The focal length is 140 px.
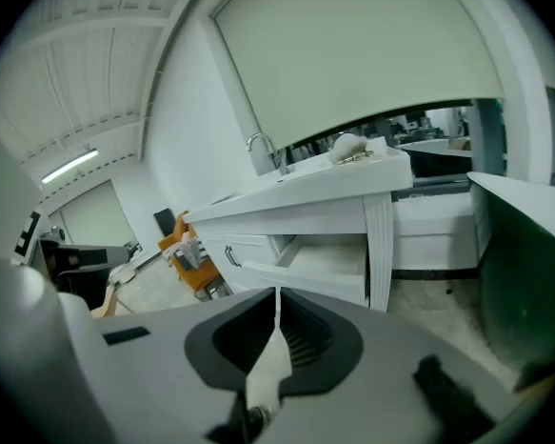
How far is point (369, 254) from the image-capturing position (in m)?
0.29

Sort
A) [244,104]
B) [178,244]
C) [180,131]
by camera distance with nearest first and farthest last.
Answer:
[244,104], [180,131], [178,244]

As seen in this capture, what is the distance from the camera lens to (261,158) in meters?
1.01

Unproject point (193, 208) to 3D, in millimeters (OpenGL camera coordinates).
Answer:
(-1276, 205, -2008)

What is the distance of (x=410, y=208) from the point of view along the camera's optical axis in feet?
2.13

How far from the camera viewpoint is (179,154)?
1.55 m

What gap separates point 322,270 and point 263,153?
938 millimetres

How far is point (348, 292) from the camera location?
0.22m

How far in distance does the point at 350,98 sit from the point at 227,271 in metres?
1.24

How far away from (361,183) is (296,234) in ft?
1.15

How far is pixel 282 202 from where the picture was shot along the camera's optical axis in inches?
12.13

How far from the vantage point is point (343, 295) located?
23.0cm

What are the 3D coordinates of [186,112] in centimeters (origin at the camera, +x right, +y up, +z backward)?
(-94.2, 111.4, -111.0)

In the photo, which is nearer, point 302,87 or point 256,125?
point 302,87

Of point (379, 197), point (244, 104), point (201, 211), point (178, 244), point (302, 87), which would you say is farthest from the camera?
point (178, 244)

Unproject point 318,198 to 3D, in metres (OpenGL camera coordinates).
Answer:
(0.075, 0.042, -0.255)

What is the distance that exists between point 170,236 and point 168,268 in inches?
26.34

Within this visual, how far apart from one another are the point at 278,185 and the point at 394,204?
840mm

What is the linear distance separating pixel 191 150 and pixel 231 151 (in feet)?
2.31

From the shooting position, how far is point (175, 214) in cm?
296.6

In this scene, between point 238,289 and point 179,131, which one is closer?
point 238,289

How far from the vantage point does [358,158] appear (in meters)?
0.46

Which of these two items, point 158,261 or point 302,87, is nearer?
point 302,87
